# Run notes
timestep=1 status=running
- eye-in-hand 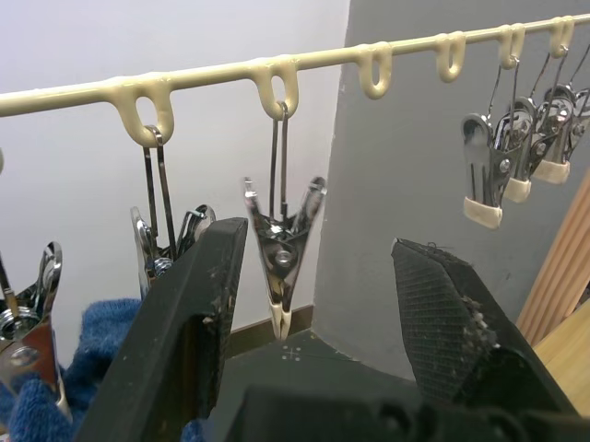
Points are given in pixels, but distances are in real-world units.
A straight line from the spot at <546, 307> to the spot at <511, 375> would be 20.2 inches long.
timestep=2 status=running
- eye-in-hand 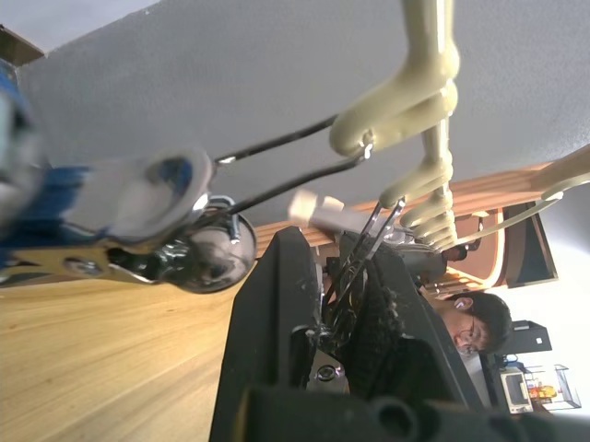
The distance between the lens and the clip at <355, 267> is 3.2 inches.
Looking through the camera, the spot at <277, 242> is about 3.2 inches away.
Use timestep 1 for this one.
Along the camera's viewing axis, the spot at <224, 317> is 2.6 inches out.
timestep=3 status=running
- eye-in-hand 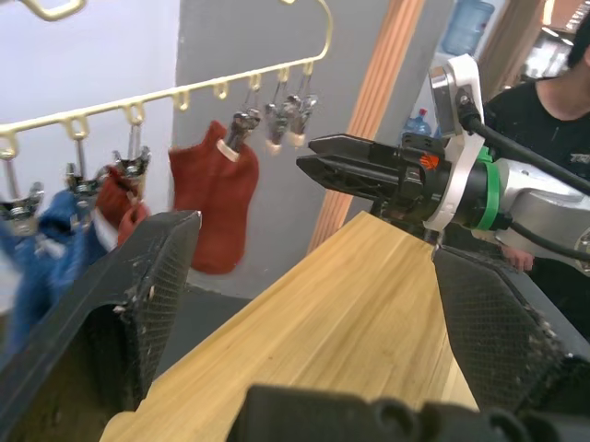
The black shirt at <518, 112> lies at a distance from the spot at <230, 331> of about 36.3 inches.
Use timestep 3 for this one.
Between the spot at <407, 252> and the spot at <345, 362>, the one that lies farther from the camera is the spot at <407, 252>.
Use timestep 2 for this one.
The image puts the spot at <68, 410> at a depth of 11.2 inches.
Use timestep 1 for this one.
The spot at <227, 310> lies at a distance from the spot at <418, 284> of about 1.9 inches.
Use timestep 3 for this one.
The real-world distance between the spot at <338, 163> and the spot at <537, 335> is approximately 7.8 inches.
